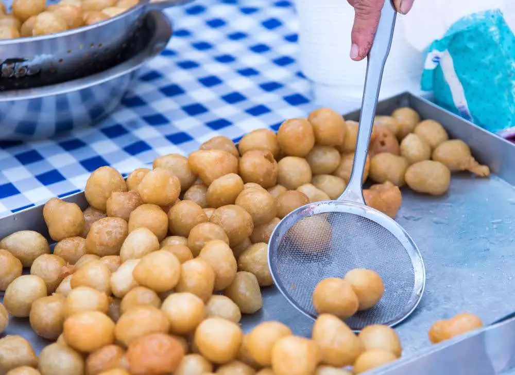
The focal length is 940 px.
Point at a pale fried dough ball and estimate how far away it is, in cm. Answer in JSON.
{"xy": [459, 158], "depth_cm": 83.2}
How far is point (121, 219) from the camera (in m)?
0.727
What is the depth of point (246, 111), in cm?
95.8
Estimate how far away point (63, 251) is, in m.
0.727
